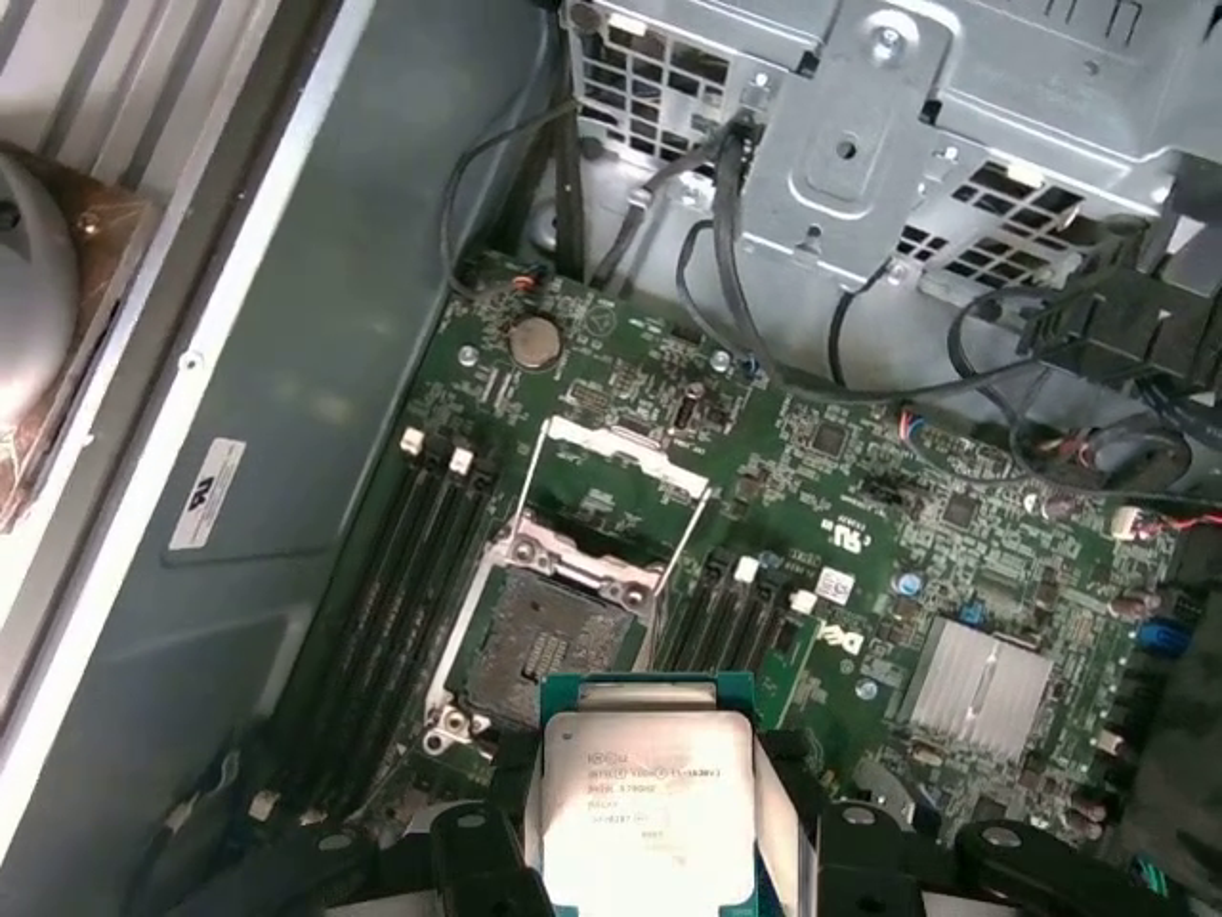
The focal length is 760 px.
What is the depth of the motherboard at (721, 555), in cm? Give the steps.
Physical span ~ 28.1 cm
Edges: (445, 536), (1157, 586)
Span in the image = sqrt((1157 - 445)**2 + (586 - 536)**2) = 714 px
Depth = focal length * physical span / span in the image = 760 * 28.1 / 714 = 29.9 cm
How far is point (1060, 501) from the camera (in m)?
0.291
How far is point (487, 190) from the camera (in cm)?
30.2
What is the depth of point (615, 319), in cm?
30.5
